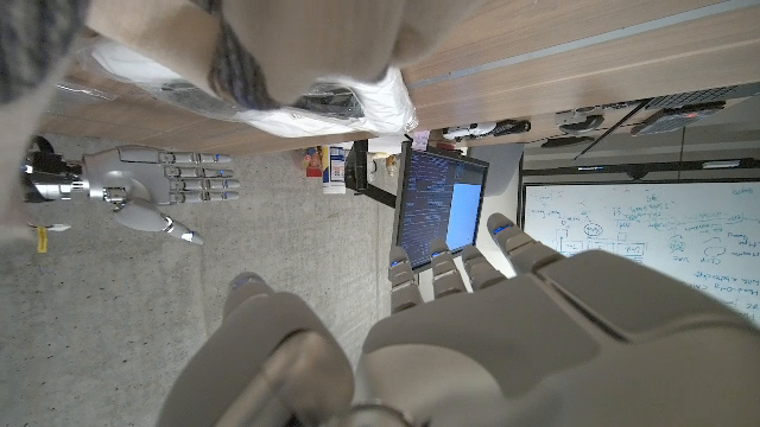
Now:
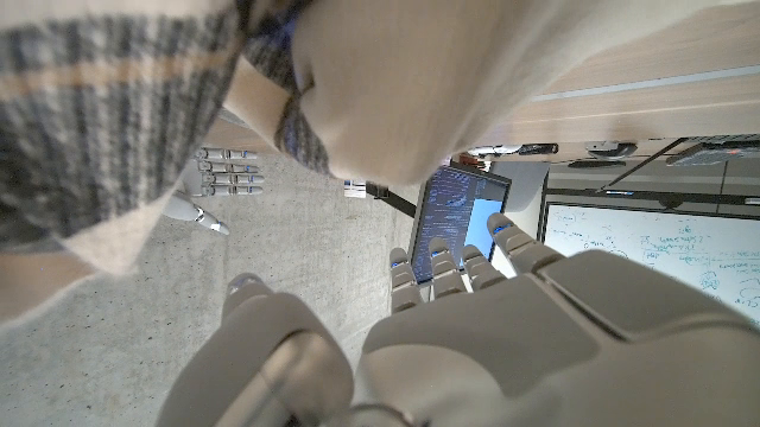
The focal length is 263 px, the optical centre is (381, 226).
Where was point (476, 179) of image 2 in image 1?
[454, 164]
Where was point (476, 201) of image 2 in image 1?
[456, 185]
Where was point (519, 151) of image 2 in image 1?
[494, 131]
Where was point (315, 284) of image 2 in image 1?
[301, 286]
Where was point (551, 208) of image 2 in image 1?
[528, 189]
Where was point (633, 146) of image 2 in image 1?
[600, 118]
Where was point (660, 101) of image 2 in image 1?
[625, 56]
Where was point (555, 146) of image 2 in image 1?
[527, 124]
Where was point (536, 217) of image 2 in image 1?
[515, 199]
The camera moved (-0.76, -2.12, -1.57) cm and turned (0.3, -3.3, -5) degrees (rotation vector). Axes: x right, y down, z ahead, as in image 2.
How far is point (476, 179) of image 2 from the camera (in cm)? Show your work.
Match in image 1: (454, 164)
Lens distortion: small
Corrected for the turn = (454, 164) rotated by (-0.3, 3.3, 5) degrees = (476, 172)
Parallax in y = 172 − 179 = -7 px, too small to triangulate
Depth ≈ 91.0 cm
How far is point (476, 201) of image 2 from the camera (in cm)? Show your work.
Match in image 1: (456, 185)
Lens distortion: small
Corrected for the turn = (456, 185) rotated by (-0.3, 3.3, 5) degrees = (476, 193)
Parallax in y = 193 − 201 = -8 px, too small to triangulate
Depth ≈ 94.5 cm
